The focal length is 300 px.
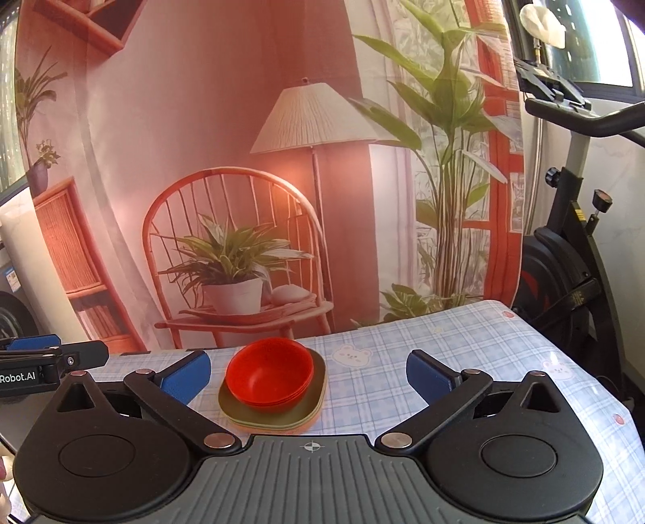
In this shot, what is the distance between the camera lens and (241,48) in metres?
0.427

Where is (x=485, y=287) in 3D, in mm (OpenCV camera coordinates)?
(456, 15, 680)

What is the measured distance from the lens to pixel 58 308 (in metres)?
1.044

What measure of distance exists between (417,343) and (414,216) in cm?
27.9

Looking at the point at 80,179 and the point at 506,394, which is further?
the point at 80,179

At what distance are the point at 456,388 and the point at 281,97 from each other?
55.5cm

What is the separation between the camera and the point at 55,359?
0.136 meters

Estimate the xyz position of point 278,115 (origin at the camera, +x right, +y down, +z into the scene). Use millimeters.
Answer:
(-55, -308, 497)

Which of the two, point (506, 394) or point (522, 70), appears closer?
point (506, 394)

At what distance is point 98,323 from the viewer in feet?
2.313

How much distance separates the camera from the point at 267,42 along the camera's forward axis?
42.5 centimetres

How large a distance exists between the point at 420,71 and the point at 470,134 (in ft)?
0.559

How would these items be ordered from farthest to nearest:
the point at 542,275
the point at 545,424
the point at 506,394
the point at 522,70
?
the point at 542,275 > the point at 522,70 > the point at 506,394 > the point at 545,424

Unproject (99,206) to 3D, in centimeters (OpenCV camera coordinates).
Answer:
(-48.1, -17.3, 55.6)

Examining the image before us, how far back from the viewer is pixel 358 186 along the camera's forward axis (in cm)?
57.4

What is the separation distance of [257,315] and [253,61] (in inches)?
21.80

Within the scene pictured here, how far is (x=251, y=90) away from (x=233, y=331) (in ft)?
1.790

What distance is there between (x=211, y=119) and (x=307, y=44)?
0.760ft

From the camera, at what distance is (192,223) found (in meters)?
0.593

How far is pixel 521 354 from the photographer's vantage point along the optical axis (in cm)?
39.4

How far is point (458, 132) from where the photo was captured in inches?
20.29

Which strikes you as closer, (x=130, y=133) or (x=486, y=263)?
(x=130, y=133)

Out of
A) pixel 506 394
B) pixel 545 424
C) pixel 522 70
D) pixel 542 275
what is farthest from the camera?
pixel 542 275
